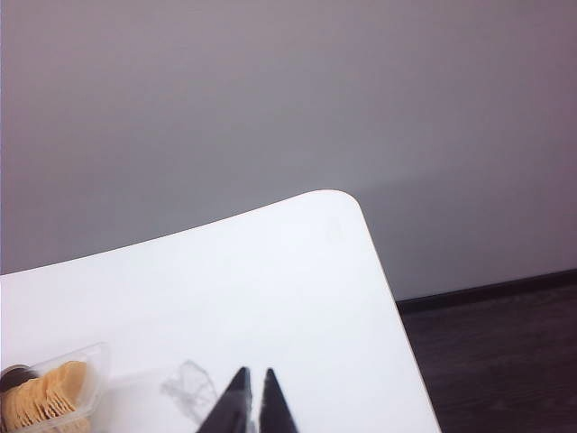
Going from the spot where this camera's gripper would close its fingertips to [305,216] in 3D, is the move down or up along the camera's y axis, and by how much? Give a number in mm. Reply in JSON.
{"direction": "up", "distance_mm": 35}

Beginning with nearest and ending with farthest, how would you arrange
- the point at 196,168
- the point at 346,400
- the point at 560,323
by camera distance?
1. the point at 346,400
2. the point at 196,168
3. the point at 560,323

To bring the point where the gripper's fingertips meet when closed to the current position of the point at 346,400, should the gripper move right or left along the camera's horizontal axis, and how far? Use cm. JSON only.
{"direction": "right", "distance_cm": 4.7}

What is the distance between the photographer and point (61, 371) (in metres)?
0.29

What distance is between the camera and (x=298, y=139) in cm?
80.4

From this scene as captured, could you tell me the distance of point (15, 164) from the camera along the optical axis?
78.6cm

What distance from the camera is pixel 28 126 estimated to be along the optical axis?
740 mm

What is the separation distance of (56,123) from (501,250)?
105.7cm

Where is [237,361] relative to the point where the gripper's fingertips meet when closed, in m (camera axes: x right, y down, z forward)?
(-0.037, 0.083, 0.241)

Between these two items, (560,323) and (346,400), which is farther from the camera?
(560,323)

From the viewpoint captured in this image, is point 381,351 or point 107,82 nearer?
point 381,351

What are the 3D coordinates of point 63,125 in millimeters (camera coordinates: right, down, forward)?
(-416, -162, 745)

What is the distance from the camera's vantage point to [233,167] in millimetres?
833

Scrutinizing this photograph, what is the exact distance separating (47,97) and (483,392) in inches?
45.38

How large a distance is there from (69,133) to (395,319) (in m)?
0.69

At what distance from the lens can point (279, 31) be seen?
674 mm

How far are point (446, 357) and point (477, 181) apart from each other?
0.51 m

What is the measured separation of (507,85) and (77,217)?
35.42 inches

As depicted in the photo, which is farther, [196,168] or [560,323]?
[560,323]

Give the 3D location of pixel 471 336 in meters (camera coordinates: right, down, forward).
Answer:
(0.498, 0.337, 1.151)

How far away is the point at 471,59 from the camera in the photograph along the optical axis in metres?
0.73

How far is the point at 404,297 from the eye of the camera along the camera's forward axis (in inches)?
46.28

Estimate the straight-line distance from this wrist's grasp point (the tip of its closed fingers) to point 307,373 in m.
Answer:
0.24

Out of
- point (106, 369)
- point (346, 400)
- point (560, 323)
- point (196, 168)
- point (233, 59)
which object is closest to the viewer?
point (346, 400)

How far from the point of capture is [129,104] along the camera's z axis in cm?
73.2

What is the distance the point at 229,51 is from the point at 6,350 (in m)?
0.53

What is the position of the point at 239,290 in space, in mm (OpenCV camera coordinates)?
(-53, 73, 400)
